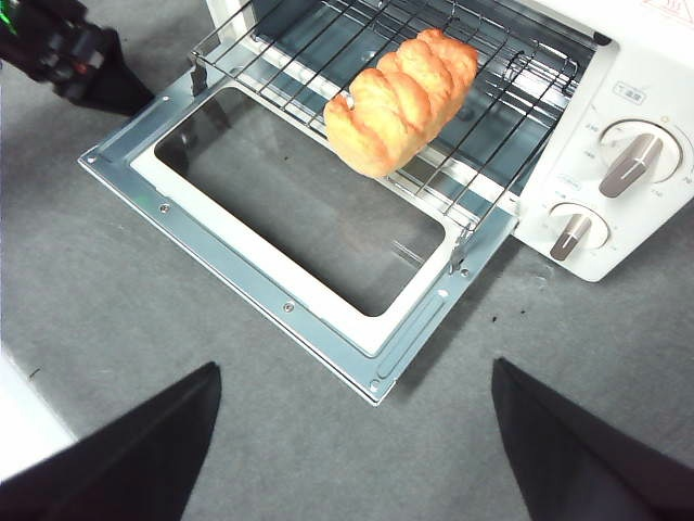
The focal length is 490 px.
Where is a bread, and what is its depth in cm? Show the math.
Pixel: (406, 98)
Edges: (341, 156), (464, 44)
Apparent size = sqrt((464 - 341)^2 + (156 - 44)^2) = 166 px
Real size ≈ 10.5 cm
Depth = focal length * real size / apparent size = 490 * 10.5 / 166 = 31.0 cm
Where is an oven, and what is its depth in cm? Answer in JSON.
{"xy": [565, 154], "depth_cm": 26.5}
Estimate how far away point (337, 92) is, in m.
0.38
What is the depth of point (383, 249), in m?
0.39
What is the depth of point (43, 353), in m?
0.36
